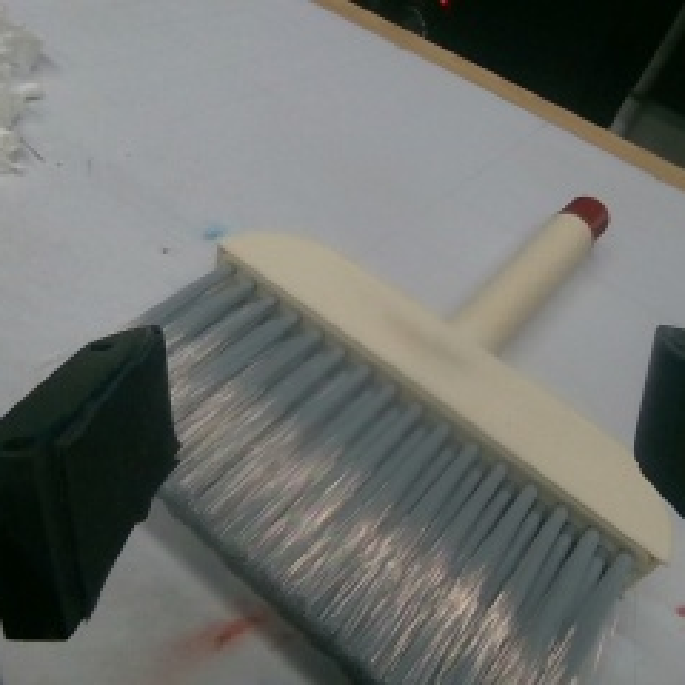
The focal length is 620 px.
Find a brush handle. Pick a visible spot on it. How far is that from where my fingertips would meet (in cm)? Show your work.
Where the fingertips would meet: pixel (404, 378), depth ≈ 11.2 cm
Brush handle: pixel (518, 289), depth ≈ 25.8 cm
Ahead = object depth - fingertip depth = 25.8 - 11.2 = 14.6 cm
Right of the fingertips ≈ 5.9 cm
Down from the fingertips ≈ -2.8 cm
Distance = sqrt(ahead^2 + right^2 + down^2) = sqrt(14.6^2 + 5.9^2 + (-2.8)^2) = 16.0 cm
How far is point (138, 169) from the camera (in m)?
0.258
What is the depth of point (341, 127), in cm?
33.5
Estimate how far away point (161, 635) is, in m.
0.138
